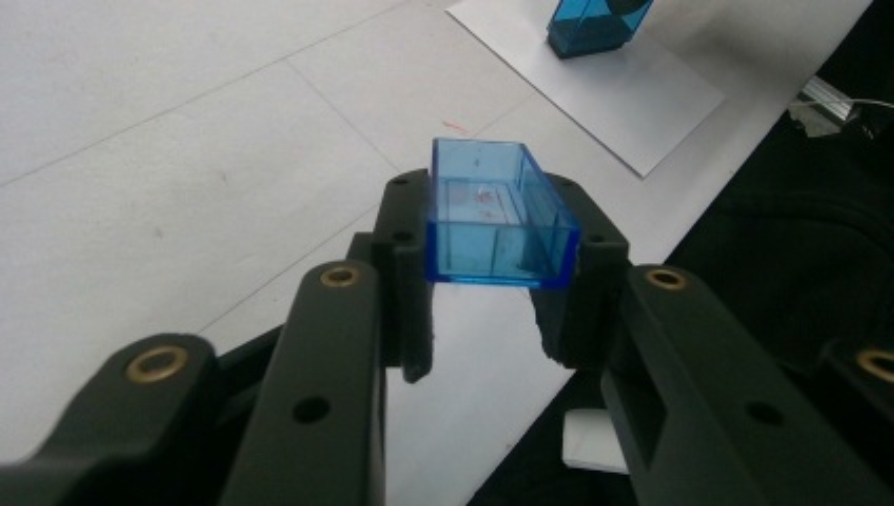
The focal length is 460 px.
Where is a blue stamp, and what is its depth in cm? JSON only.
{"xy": [589, 26], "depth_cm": 25.0}
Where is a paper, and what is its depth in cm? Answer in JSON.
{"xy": [633, 95], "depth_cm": 26.8}
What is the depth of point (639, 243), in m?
0.222
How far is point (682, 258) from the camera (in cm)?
23.8
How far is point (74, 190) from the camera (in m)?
0.175
